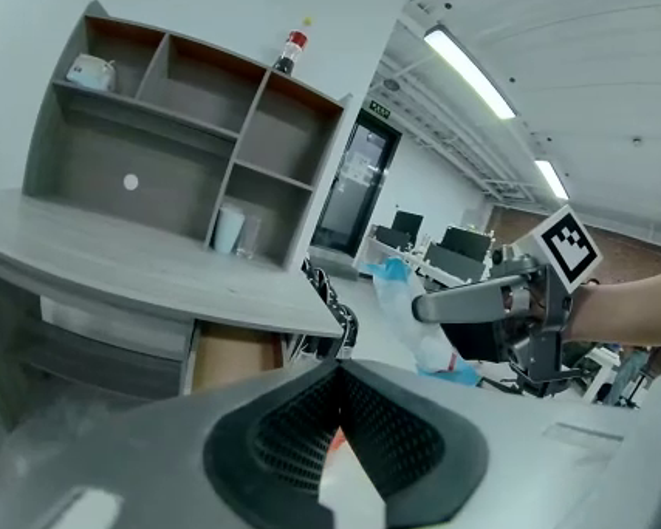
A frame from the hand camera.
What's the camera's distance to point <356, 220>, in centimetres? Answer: 393.3
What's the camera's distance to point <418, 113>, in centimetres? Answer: 313.1
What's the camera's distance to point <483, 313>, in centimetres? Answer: 17.5
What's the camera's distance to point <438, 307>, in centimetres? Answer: 18.7
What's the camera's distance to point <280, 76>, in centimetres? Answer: 54.5
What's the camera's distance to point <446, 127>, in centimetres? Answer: 313.2
